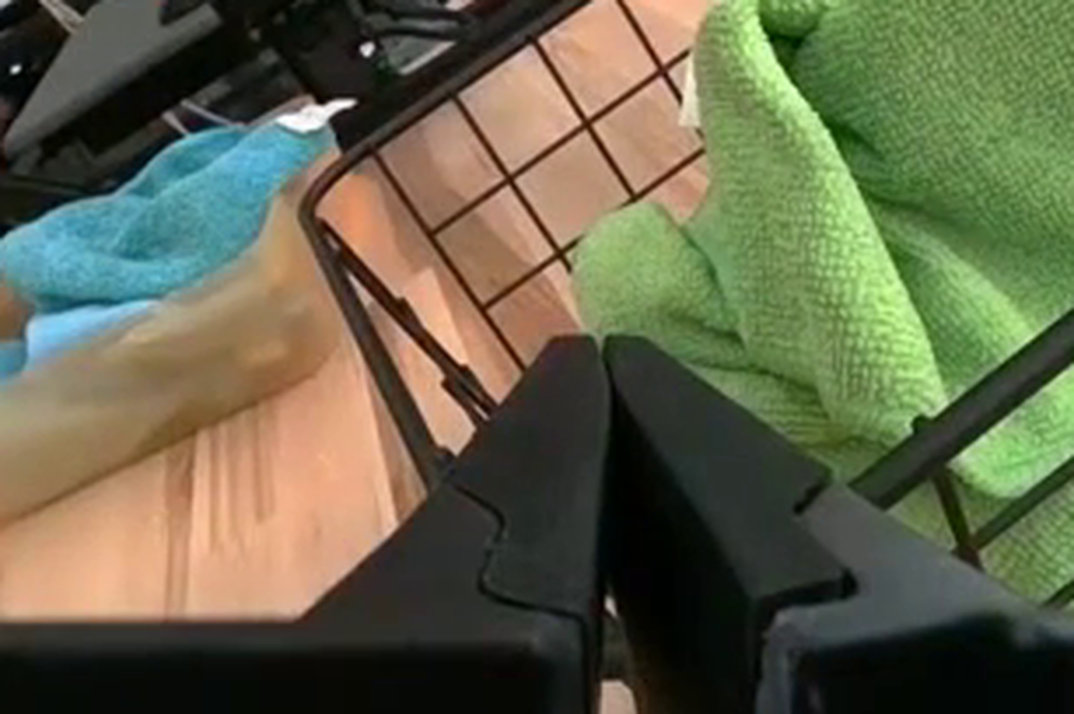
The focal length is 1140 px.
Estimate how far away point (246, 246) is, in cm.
51.0
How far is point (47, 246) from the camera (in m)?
0.564
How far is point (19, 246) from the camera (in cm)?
57.1
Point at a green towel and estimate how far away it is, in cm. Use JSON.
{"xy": [991, 82], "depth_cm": 19.4}
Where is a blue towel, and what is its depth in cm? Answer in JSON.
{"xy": [120, 246], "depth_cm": 55.1}
